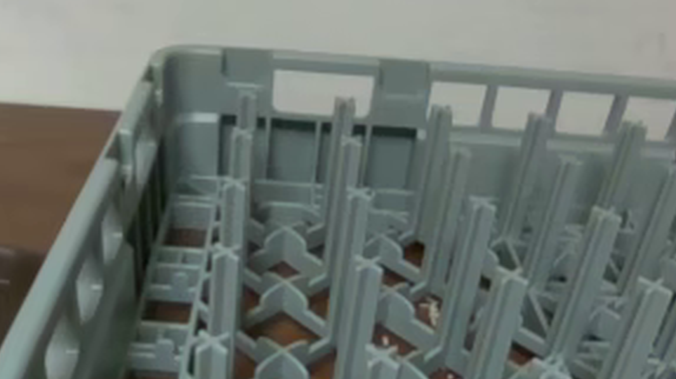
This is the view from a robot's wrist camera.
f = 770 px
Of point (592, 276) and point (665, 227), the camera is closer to point (592, 276).
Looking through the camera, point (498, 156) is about 490 millimeters away.
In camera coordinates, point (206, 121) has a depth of 468 millimeters.
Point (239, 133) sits 459 millimeters from the camera.
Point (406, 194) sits 482 millimeters from the camera.
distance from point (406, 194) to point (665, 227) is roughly 144 millimeters
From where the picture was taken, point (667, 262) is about 463 millimeters away.
